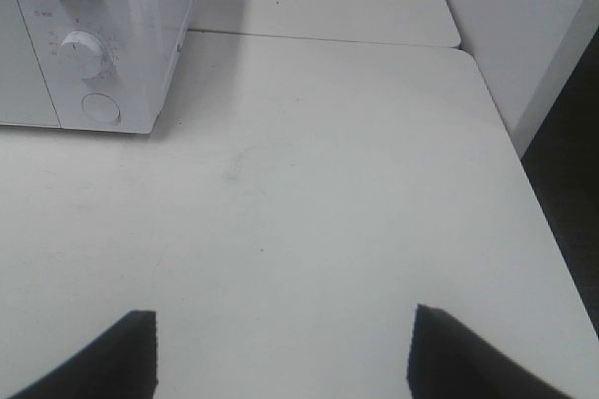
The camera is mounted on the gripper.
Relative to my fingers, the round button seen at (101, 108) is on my left.
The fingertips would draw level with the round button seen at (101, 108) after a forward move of 40 cm.
